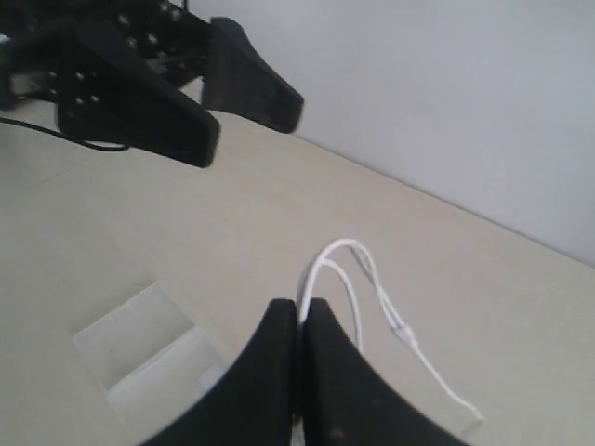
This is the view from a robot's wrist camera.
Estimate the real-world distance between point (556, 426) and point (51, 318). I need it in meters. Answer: About 0.540 meters.
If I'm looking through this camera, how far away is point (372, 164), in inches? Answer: I'd say 27.2 inches.
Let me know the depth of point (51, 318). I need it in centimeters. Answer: Maybe 55.4 centimeters.
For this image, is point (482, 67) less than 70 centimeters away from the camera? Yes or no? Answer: yes
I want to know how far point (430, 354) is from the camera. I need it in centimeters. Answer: Estimated at 45.1 centimeters.
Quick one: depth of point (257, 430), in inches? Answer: Roughly 2.5 inches.
